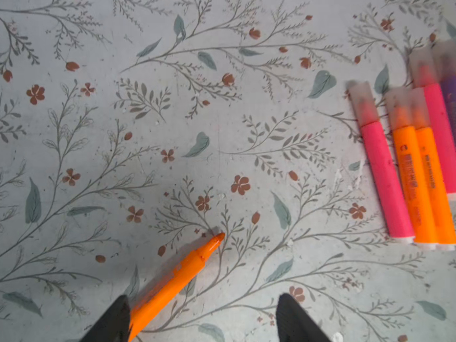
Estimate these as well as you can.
The translucent pinkish cap at <361, 96>: still ahead of the fingertips after they advance 9 cm in the direction they face?
[A] No [B] Yes
B
How far is the pink pen at <378, 153> in front of your fingers, counting only the direction they point?
[A] 12 cm [B] 6 cm
A
I need the approach-axis distance from the fingertips to the purple pen at <444, 50>.
[A] 36 cm [B] 9 cm [C] 18 cm [D] 4 cm
C
How far apart sideways are the gripper tips and the pink pen at <378, 153>, and in what direction?
[A] left by 15 cm [B] right by 15 cm
B
you need to point at the pink pen at <378, 153> - up or down in your camera picture?
[A] up [B] down
A
What's the depth to the orange pen at <442, 215>?
[A] 38 cm [B] 18 cm
B
Where is the translucent pinkish cap at <361, 96> left-right relative to the gripper fingers, and how far?
[A] left by 15 cm [B] right by 15 cm
B
